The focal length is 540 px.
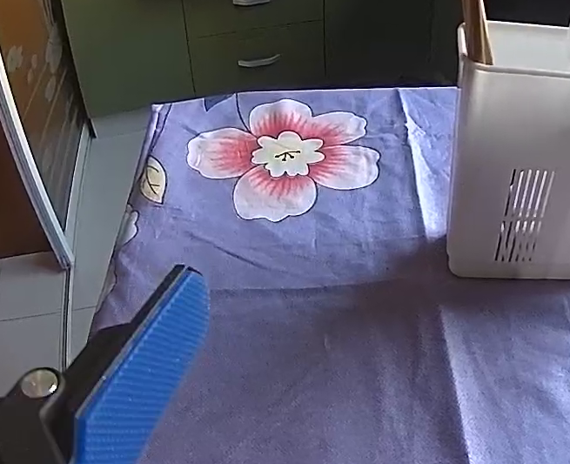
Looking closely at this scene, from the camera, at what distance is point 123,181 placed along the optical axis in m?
1.660

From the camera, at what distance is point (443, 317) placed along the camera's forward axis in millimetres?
320

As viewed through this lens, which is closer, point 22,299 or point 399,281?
point 399,281

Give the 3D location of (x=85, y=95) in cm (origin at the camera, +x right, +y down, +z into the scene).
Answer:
(-70.7, -42.6, 172.5)

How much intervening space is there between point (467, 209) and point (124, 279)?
0.236 metres

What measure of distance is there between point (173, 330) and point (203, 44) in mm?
1707

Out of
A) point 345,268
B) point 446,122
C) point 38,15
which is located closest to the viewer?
point 345,268

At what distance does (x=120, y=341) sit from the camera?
0.090 m

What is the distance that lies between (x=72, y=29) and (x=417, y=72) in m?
1.259

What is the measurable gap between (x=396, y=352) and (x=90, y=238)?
132.0 centimetres

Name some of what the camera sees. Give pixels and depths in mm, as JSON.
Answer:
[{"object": "purple floral tablecloth", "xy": [347, 424], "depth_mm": 277}]

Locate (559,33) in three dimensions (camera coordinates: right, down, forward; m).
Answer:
(0.155, -0.112, 0.261)

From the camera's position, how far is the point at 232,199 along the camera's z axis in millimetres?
423

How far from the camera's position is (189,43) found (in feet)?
5.453

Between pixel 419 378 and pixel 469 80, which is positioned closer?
pixel 469 80

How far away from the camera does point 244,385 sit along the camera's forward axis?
0.991ft

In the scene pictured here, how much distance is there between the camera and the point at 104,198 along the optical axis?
160.3 cm

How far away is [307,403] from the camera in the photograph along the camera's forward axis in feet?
0.950
